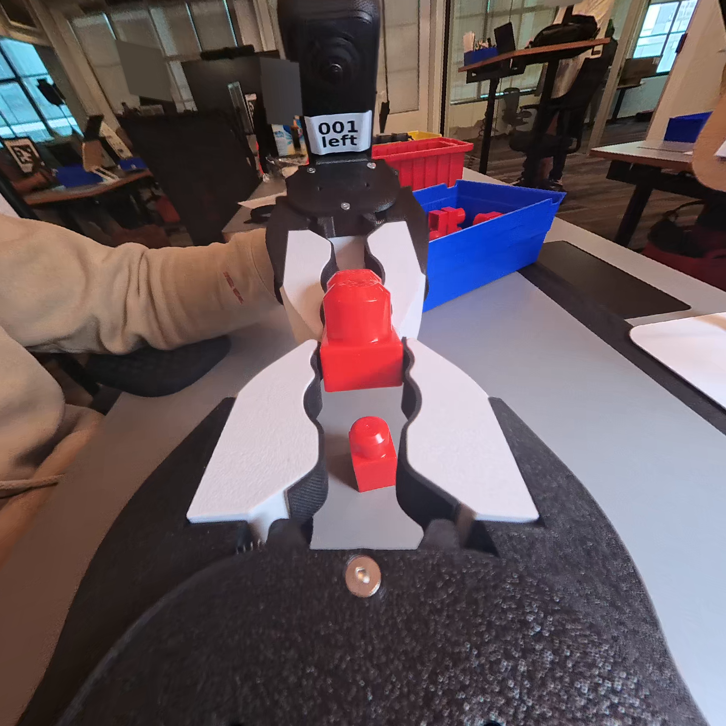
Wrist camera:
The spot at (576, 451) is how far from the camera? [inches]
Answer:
Approx. 10 in
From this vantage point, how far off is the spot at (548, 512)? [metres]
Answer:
Approx. 0.06 m
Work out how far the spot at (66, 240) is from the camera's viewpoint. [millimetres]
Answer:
Approx. 317 mm
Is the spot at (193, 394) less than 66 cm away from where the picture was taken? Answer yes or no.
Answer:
Yes
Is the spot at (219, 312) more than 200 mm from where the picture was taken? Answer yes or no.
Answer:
Yes
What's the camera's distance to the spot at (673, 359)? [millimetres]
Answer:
Approx. 303 mm
